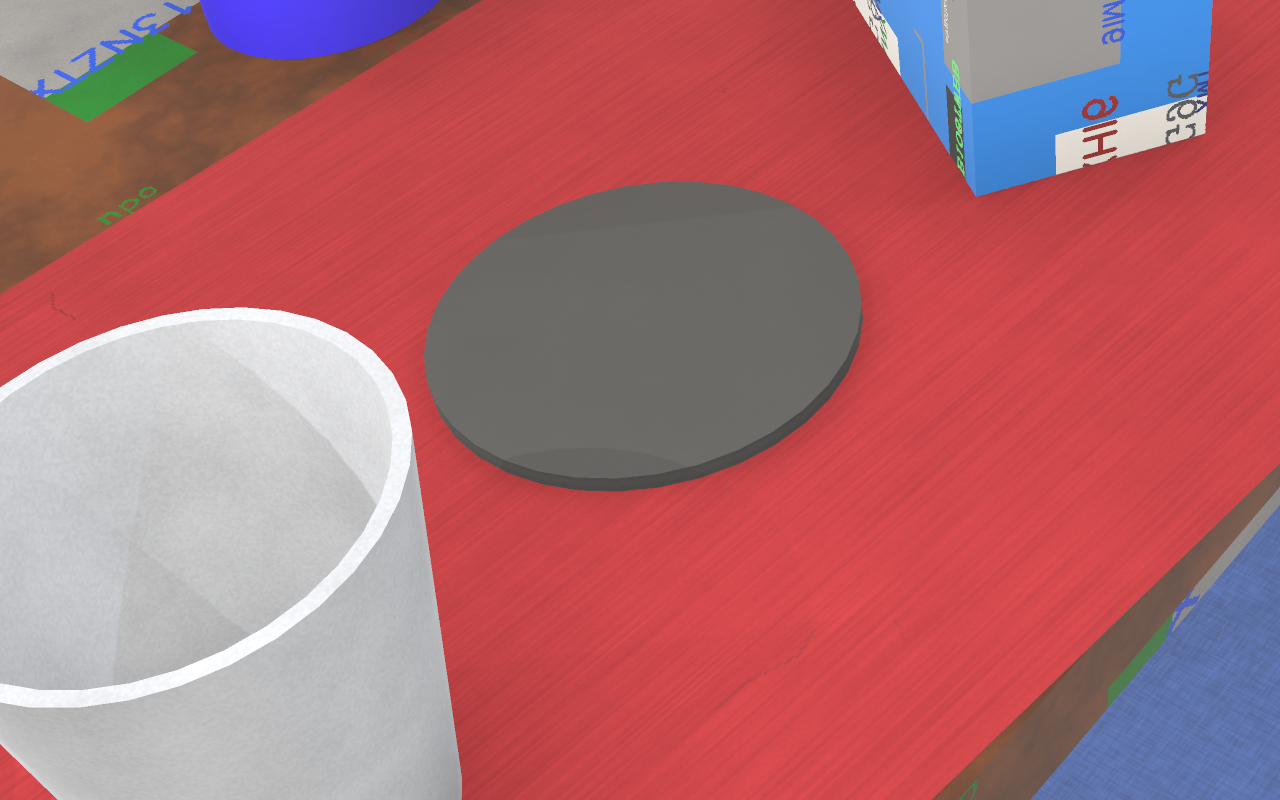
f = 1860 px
- Does the point at (x=794, y=599) lie farther from the camera than the coaster at (x=644, y=336)? Yes or no?
= No.
- Can you tell how far the point at (x=625, y=386) is from the camera in centimetres? Just the number.
= 40.4
- does the camera sit more than 20 cm from the point at (x=446, y=490)
Yes or no?
= Yes.
- what depth is the point at (x=162, y=564) at
Use centimetres. Just the number.
= 33.3
- Camera distance of the point at (x=383, y=616) in centimetres? Just the number.
= 27.6
- What's the distance to the point at (x=280, y=11) from the camera position in centimetres? Just the number.
= 52.1
